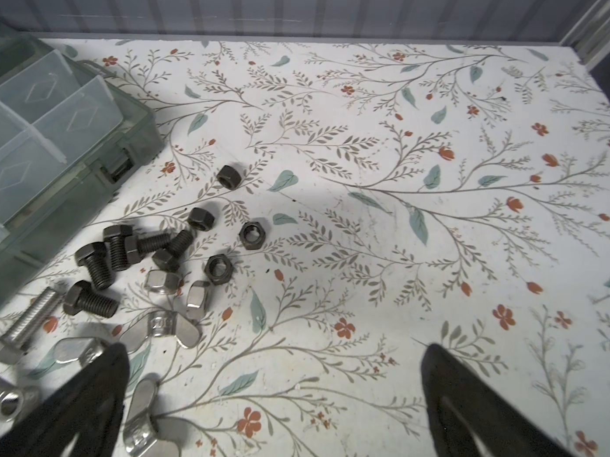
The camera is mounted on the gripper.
To narrow the gripper's gap from the grey screw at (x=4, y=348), is a move to the left or to the right needed?
[1] left
[2] right
=> [1] left
In the image, to move the grey screw to the black nut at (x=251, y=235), is the direction down or up?
[1] down
[2] up
=> [2] up
Which way, left or right, should the grey screw be dragged across the image to reach the black nut?
[1] right
[2] left
=> [1] right
Would a 10 centimeters forward shift leave the gripper's fingertips beyond the black nut?
[1] Yes
[2] No
=> [2] No
